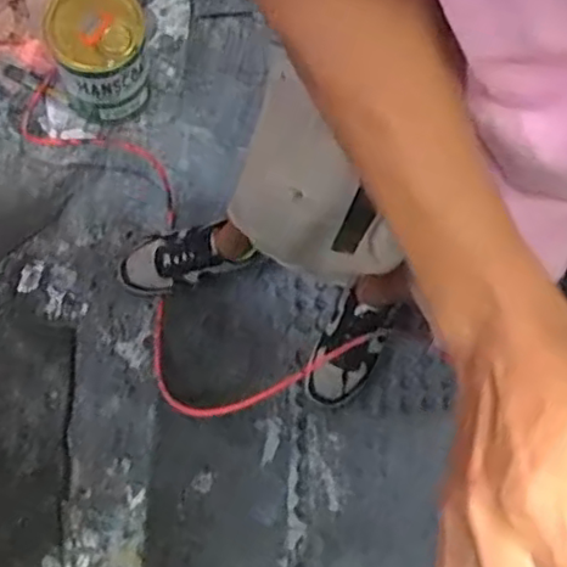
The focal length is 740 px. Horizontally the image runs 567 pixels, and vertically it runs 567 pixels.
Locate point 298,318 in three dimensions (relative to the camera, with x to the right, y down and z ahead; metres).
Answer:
(0.025, 0.060, 1.291)

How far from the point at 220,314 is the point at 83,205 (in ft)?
1.075

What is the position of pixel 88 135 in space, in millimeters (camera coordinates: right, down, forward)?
(-361, -273, 1337)

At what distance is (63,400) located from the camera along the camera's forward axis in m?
1.247

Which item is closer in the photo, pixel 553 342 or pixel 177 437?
pixel 553 342

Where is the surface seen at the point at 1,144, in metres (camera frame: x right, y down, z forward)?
(-0.523, -0.259, 1.329)

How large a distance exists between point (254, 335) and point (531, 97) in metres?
0.961

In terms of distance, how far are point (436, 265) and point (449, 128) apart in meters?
0.065

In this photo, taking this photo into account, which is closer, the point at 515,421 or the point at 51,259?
the point at 515,421

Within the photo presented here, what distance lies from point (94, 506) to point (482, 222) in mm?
1031

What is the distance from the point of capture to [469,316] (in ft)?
1.095

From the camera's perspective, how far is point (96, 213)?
4.367 ft

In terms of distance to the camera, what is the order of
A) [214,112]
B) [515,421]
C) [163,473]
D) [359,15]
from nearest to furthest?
1. [515,421]
2. [359,15]
3. [163,473]
4. [214,112]

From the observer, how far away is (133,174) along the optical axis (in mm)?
1349

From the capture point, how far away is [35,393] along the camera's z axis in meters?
1.246

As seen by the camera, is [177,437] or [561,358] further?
[177,437]

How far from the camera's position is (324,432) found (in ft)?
4.119

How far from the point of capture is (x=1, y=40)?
1.355 metres

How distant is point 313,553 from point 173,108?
32.23 inches

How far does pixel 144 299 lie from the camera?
1.275 metres

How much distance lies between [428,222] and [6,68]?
1.228m

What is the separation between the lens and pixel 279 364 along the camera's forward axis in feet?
4.167

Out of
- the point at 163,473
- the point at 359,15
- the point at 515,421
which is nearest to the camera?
the point at 515,421
